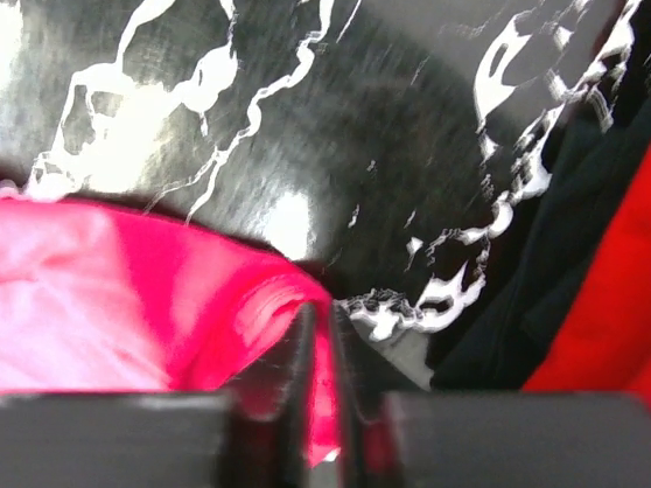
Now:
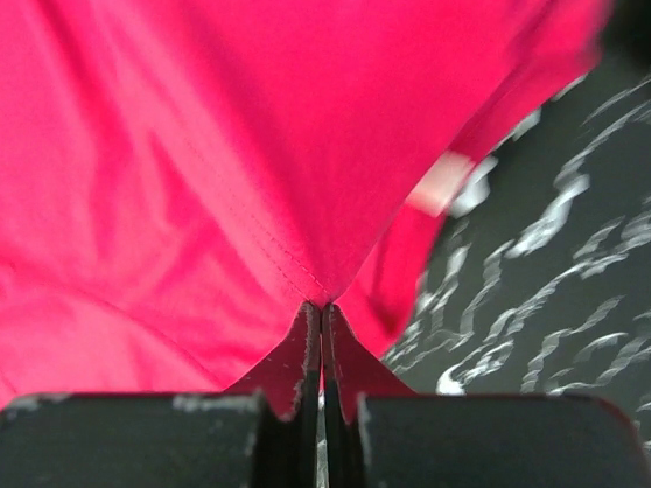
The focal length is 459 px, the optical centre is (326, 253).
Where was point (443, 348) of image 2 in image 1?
out of view
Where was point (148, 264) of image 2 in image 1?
out of view
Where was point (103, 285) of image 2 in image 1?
out of view
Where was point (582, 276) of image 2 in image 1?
out of view
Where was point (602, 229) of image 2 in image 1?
out of view
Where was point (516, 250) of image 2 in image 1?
out of view
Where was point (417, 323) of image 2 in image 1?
out of view
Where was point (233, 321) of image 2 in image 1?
out of view
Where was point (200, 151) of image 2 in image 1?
out of view
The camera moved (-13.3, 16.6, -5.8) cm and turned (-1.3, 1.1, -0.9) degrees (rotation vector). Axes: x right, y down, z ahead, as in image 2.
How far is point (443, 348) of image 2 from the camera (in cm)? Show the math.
Match in image 1: out of view, so can't triangulate
Depth by eye ≈ 29.2 cm
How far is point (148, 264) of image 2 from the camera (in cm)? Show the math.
Match in image 1: out of view, so can't triangulate
Depth by eye ≈ 28.8 cm
